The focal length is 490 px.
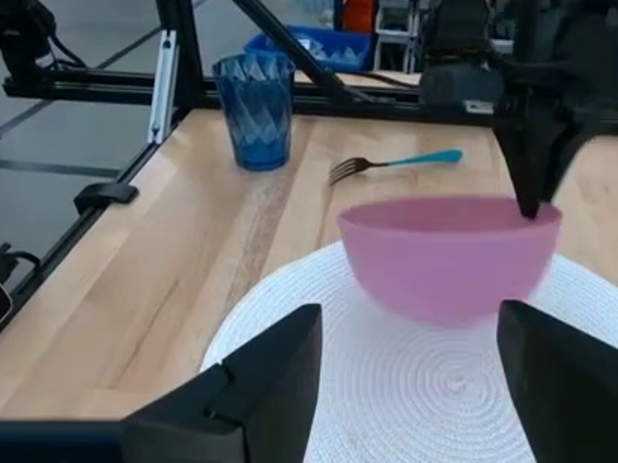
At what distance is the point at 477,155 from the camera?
600mm

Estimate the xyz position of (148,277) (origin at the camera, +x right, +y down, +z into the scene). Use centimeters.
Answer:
(-14.0, 4.1, 44.5)

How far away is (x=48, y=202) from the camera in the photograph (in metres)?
2.063

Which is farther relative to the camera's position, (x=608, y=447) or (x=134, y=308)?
(x=134, y=308)

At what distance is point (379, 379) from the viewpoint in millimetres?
346

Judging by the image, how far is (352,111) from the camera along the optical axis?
0.687 meters

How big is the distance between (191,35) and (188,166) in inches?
7.85

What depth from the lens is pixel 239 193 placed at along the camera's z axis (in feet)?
1.799

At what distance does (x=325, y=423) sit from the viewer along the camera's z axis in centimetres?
32.2

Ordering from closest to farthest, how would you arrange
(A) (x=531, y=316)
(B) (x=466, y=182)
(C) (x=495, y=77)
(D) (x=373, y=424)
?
(A) (x=531, y=316), (C) (x=495, y=77), (D) (x=373, y=424), (B) (x=466, y=182)

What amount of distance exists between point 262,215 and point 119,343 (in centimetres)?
18.9

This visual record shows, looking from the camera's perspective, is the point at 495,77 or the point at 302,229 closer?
the point at 495,77

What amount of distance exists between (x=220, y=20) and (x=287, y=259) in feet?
10.441

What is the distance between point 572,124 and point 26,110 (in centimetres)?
302.4

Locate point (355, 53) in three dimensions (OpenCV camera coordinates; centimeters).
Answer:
(23.7, -88.5, 241.1)

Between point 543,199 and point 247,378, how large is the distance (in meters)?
0.326

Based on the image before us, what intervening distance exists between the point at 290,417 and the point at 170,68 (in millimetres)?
652

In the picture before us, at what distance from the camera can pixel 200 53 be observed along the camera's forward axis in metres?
0.704

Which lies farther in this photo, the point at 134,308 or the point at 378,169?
the point at 378,169

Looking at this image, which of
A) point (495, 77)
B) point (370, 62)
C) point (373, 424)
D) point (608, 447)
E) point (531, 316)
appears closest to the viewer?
point (608, 447)

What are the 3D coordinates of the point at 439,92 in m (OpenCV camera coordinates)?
(0.082, -0.087, 0.297)

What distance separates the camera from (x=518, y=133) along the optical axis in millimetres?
312

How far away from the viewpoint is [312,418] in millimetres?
93
